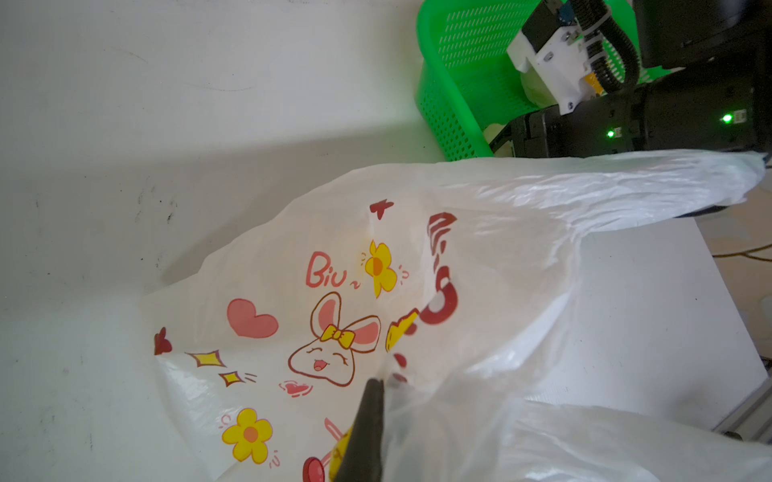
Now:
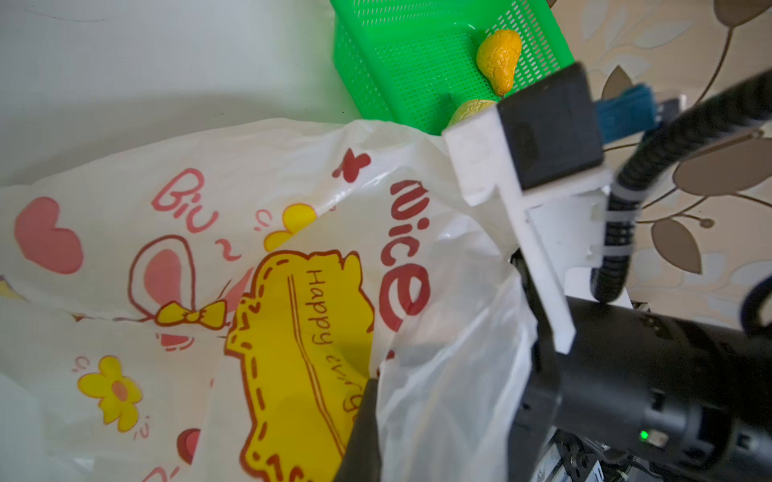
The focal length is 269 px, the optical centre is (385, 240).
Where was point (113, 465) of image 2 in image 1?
hidden
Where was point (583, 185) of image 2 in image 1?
moved
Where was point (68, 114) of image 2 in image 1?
[225, 158]
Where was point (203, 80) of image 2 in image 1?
[314, 126]
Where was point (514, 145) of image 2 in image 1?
moved
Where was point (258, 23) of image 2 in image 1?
[356, 75]
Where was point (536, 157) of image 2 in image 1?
moved
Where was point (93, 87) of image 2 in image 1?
[242, 137]
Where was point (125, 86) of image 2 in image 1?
[261, 135]
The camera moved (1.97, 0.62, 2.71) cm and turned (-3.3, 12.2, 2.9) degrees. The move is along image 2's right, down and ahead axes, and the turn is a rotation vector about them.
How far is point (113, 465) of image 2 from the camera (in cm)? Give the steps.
Same point in image 1: hidden, so can't triangulate
Depth: about 16.3 cm
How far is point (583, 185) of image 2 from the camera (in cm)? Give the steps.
Same point in image 1: it moved, so can't triangulate
Depth: about 7.9 cm
